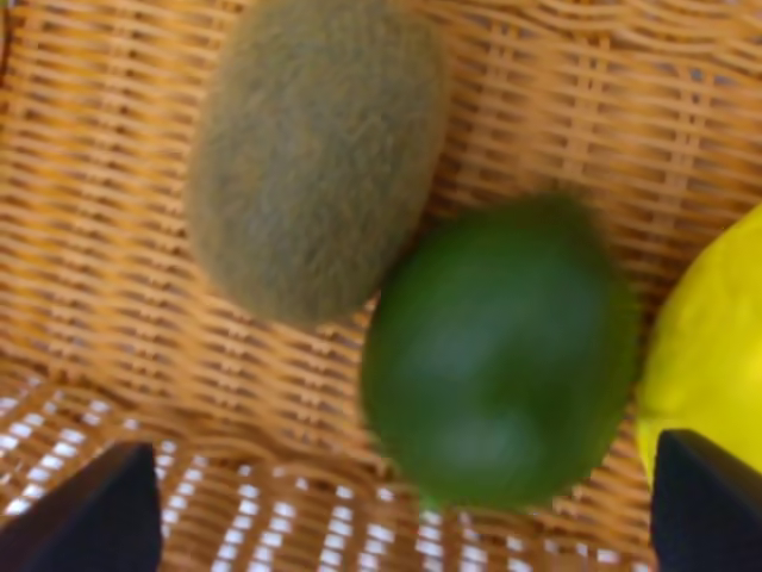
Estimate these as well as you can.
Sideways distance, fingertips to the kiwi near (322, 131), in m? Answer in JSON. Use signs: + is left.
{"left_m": 0.014}

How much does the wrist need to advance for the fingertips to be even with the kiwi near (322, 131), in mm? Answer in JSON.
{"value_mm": 51}

